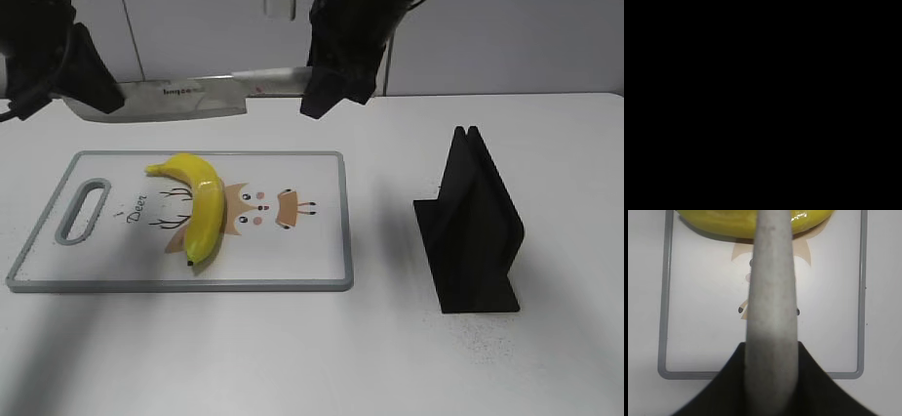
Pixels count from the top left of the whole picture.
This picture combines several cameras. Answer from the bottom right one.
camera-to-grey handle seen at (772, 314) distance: 7.8 cm.
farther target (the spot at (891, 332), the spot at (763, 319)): The spot at (891, 332).
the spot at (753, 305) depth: 8.0 cm.
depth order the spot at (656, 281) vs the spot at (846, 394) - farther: The spot at (656, 281).
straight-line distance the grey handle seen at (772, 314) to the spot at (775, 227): 2.7 cm.
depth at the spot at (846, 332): 28.1 cm.
